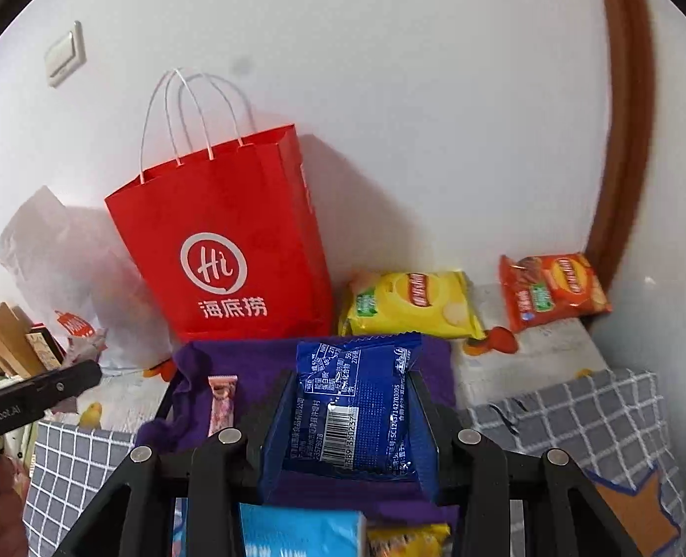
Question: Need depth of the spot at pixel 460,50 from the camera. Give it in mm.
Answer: About 264 millimeters.

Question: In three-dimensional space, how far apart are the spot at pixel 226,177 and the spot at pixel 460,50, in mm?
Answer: About 299 millimeters.

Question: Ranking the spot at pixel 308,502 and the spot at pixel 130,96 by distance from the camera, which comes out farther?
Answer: The spot at pixel 130,96.

